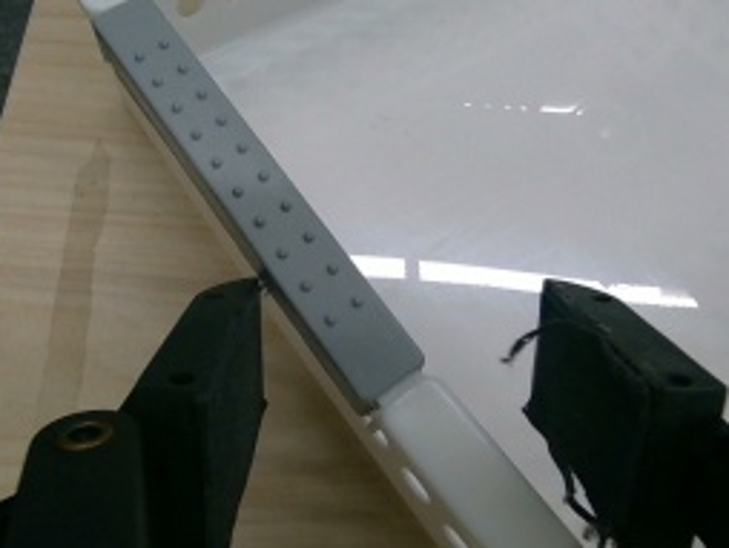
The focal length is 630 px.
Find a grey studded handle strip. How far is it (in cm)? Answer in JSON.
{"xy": [357, 337], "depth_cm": 9.4}
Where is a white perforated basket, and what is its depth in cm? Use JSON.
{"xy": [652, 127], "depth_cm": 22.8}
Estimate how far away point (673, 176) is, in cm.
22.0
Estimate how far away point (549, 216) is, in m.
0.207
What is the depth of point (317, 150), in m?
0.208
